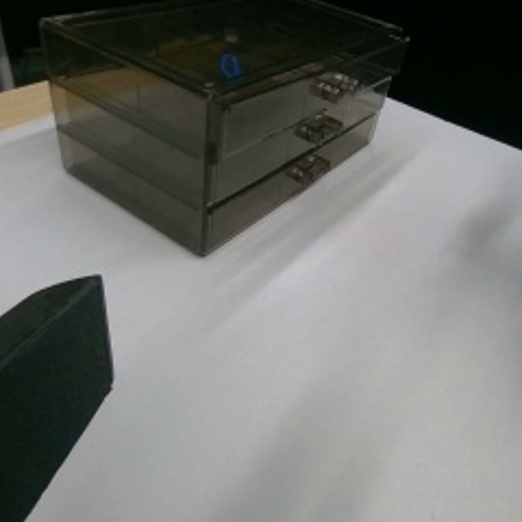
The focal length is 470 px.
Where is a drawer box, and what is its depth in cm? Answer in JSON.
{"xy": [218, 120], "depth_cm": 23.9}
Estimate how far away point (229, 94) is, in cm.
23.9
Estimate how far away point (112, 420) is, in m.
0.210
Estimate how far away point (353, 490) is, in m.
0.206
